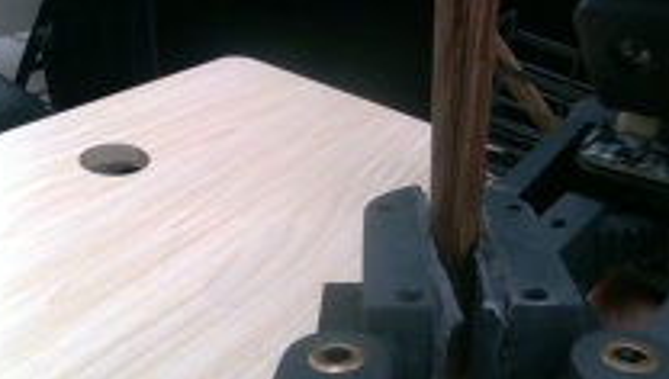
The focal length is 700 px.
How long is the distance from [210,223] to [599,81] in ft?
1.18

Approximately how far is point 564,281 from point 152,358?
0.31 m

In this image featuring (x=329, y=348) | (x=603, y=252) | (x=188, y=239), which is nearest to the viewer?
(x=329, y=348)

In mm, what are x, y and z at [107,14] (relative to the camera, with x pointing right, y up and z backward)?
(-502, 390, -1591)

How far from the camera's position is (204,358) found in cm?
36.4

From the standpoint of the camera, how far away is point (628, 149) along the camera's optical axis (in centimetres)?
14.7

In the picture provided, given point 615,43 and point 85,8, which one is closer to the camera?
point 615,43

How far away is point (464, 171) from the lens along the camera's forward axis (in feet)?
0.30

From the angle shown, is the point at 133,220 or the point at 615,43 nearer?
the point at 615,43

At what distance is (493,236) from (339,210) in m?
0.42

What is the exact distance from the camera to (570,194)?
0.15 metres

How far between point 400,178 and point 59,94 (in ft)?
2.95

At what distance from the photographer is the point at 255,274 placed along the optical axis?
0.43 metres

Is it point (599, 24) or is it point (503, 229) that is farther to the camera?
point (599, 24)

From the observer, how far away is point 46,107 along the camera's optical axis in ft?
3.67

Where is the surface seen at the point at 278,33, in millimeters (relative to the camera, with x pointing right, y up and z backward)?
(-111, 315, -1425)

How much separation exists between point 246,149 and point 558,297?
1.649 feet

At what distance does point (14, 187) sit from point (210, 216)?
0.13m

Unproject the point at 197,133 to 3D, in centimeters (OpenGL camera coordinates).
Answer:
(-11.1, 4.6, -58.3)

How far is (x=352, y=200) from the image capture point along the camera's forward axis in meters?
0.52

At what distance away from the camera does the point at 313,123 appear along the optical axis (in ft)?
2.05

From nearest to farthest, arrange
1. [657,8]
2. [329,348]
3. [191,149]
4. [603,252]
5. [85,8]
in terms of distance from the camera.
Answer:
1. [329,348]
2. [657,8]
3. [603,252]
4. [191,149]
5. [85,8]

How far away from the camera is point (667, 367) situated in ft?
0.22
